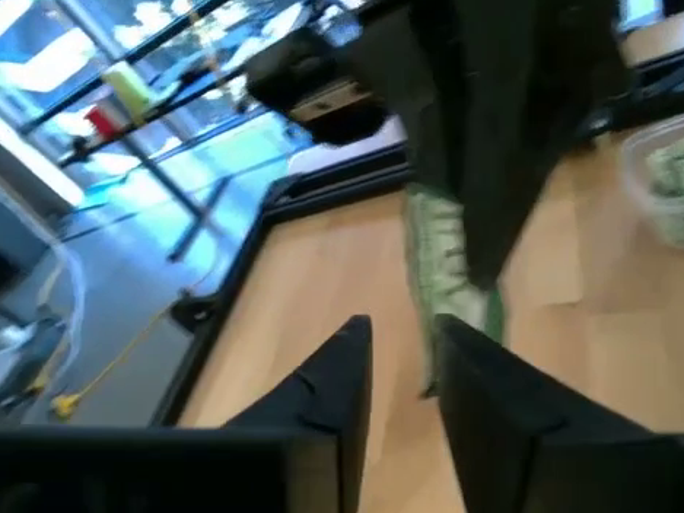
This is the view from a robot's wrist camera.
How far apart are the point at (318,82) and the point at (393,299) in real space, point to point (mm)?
278 mm.
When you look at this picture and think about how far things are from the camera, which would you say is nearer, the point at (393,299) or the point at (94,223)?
The point at (393,299).
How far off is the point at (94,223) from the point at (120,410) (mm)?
2617 mm.
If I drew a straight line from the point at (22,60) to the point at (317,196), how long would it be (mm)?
4251 mm.
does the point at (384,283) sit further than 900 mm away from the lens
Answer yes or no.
No.
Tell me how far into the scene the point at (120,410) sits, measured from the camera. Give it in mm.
2048 mm.
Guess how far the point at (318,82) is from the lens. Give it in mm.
186 mm.
